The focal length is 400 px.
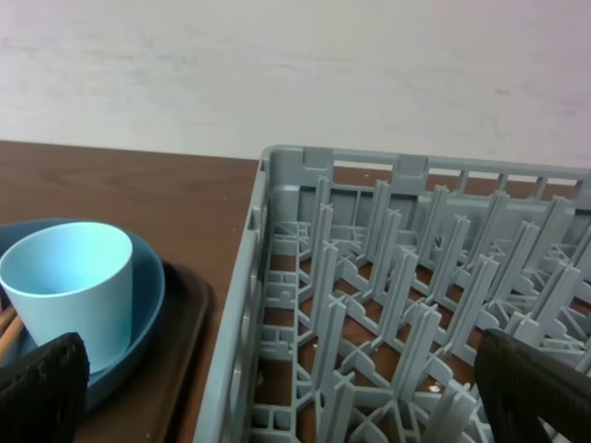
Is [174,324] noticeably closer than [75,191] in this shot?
Yes

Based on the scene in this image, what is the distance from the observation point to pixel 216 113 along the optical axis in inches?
22.87

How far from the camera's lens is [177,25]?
0.521m

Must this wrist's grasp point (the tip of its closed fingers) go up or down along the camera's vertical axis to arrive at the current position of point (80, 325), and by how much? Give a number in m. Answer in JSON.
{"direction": "down", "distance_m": 0.027}

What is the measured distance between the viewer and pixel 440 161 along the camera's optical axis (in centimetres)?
40.3

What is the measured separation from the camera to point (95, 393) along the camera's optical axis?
223 mm

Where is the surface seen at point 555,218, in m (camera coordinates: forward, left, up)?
(0.388, -0.245, 0.003)

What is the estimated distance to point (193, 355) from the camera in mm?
289

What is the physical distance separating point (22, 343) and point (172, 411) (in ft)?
0.394

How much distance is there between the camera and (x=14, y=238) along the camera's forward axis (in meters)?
0.322

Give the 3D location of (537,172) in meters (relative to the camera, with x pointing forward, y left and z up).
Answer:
(0.404, -0.237, 0.048)

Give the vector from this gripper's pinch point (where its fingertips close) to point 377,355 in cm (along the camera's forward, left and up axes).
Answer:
(20.6, -6.6, -6.5)

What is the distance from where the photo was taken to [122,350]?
26.5 centimetres

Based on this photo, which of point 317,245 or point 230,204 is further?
point 230,204

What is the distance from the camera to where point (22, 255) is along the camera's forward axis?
0.799 feet

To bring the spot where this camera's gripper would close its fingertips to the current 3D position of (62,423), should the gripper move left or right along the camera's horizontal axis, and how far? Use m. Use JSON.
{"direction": "left", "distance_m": 0.044}

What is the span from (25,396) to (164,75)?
55.6cm

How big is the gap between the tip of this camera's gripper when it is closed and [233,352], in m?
0.092

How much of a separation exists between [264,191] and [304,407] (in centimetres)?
16.0

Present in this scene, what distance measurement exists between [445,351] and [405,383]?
2.55 inches

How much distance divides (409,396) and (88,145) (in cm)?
57.9

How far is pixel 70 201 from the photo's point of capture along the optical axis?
46.6 centimetres

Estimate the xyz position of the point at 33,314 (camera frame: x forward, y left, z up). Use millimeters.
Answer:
(215, 148, -52)

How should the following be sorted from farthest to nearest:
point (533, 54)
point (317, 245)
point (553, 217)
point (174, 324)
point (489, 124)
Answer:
point (489, 124), point (533, 54), point (553, 217), point (317, 245), point (174, 324)

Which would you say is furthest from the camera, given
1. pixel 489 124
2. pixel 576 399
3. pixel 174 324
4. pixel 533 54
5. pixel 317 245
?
pixel 489 124

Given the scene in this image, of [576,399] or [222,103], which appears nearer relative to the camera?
[576,399]

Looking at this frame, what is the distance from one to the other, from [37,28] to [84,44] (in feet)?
0.214
